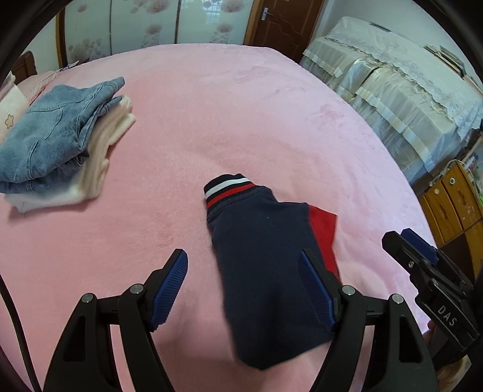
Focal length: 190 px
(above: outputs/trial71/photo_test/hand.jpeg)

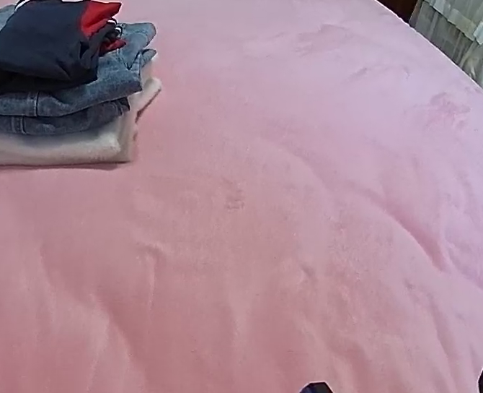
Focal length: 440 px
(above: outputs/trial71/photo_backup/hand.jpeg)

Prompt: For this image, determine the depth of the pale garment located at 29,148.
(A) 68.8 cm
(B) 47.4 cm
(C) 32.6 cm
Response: (B) 47.4 cm

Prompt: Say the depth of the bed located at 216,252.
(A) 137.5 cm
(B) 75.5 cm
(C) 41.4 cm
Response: (C) 41.4 cm

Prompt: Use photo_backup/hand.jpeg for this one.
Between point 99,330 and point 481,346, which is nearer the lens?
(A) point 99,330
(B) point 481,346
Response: (A) point 99,330

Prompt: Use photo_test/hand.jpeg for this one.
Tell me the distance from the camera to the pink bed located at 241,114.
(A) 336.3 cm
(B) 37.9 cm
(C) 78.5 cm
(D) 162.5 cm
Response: (B) 37.9 cm

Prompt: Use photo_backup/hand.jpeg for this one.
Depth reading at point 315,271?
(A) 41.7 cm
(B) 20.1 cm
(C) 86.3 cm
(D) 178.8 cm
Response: (A) 41.7 cm

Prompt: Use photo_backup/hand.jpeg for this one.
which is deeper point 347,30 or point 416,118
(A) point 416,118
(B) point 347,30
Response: (B) point 347,30

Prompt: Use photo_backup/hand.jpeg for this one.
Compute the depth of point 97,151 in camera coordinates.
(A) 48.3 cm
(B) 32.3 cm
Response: (A) 48.3 cm

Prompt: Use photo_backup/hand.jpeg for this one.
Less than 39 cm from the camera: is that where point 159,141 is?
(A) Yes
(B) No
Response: (B) No

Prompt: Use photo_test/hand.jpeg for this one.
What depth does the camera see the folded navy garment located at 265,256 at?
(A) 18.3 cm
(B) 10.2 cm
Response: (A) 18.3 cm

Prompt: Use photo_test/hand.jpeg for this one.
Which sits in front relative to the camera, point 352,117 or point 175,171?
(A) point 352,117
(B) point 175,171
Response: (B) point 175,171

